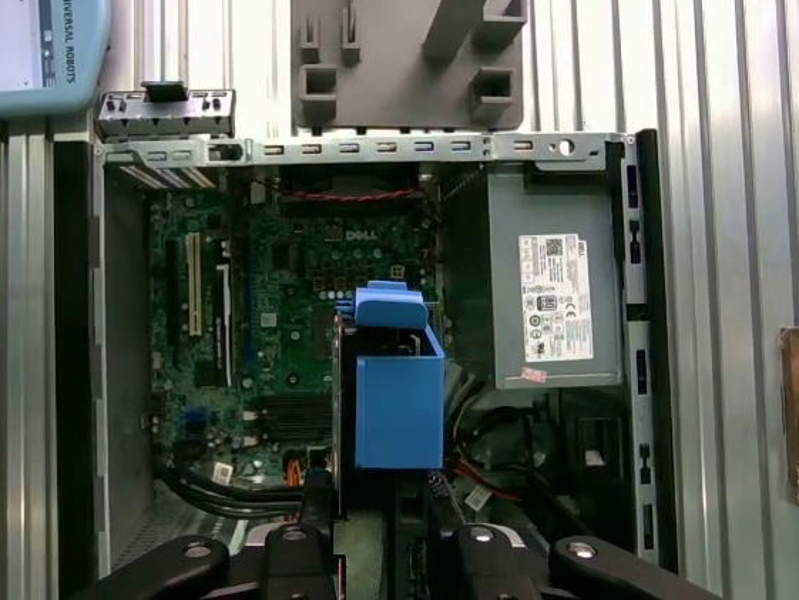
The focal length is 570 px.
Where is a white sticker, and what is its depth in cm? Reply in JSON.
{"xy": [551, 258], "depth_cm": 34.6}
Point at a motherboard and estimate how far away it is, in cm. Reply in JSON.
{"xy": [254, 272], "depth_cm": 48.0}
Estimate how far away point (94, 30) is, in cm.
46.5
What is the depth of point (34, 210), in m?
0.493
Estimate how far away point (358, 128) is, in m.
0.504
